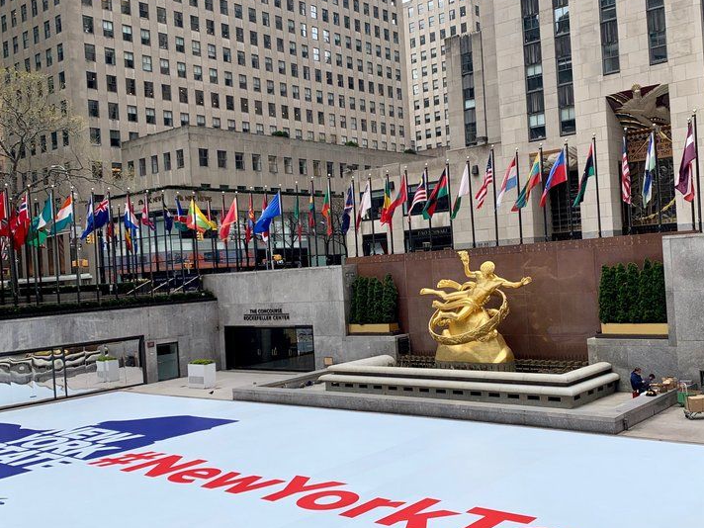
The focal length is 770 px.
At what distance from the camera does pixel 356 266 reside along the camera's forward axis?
34111mm

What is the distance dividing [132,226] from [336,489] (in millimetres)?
26188

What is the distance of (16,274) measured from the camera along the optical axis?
38.1 m

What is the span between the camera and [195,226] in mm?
37140

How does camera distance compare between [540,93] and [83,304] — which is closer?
[83,304]

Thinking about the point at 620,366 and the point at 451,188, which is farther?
the point at 451,188

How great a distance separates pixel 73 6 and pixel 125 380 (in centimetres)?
5320

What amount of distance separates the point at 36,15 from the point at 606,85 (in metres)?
60.0

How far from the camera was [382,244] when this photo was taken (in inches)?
2476

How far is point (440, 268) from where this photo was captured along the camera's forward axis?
30943 millimetres

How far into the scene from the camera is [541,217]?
47.8m

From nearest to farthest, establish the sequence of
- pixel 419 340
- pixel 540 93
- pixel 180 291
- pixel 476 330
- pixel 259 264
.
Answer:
pixel 476 330, pixel 419 340, pixel 180 291, pixel 540 93, pixel 259 264

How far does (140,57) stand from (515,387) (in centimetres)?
6782

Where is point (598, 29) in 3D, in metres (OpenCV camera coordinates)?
(14.57, -13.88, 44.68)

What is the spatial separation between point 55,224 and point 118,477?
19091 millimetres

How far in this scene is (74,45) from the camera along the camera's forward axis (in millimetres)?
75528

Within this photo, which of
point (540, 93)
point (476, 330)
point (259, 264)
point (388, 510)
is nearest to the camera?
point (388, 510)

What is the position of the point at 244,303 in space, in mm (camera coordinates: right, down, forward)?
(-5175, 1906, 37918)

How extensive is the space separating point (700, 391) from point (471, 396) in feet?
23.2

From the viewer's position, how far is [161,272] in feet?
212

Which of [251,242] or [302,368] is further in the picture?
[251,242]

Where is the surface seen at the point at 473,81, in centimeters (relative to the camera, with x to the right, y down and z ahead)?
(961, -1444, 6060)

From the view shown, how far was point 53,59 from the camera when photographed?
77.3m
